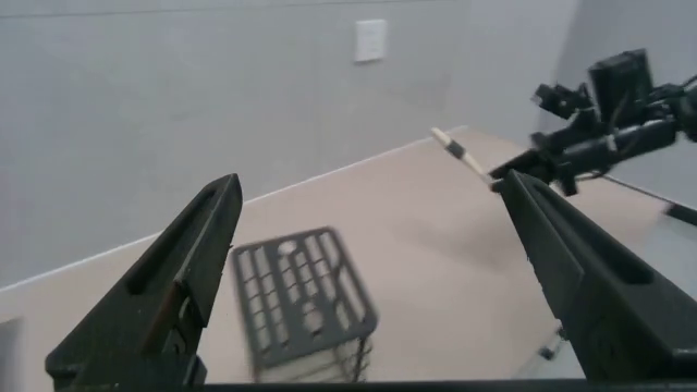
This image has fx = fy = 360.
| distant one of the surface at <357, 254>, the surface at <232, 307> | the surface at <357, 254> |
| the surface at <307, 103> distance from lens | 761mm |
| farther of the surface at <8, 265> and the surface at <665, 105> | the surface at <8, 265> |
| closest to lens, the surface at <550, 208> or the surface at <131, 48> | the surface at <550, 208> |
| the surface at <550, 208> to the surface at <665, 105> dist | 449mm |
